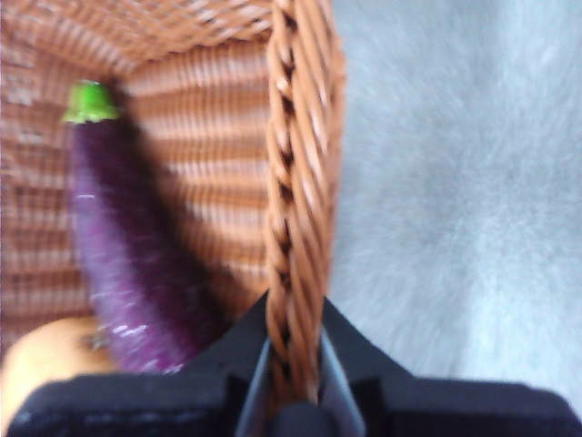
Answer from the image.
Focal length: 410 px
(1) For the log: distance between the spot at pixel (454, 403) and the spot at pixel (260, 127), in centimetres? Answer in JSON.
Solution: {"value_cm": 14.7}
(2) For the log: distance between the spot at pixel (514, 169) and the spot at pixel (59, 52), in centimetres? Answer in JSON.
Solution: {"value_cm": 23.0}
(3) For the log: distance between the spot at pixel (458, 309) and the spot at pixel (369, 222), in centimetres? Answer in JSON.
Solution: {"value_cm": 5.7}
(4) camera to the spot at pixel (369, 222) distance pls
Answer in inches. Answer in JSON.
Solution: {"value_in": 8.0}
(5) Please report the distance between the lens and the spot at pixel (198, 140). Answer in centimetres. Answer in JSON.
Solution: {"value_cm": 20.1}
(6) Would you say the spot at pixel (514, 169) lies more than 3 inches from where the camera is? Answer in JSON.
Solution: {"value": true}
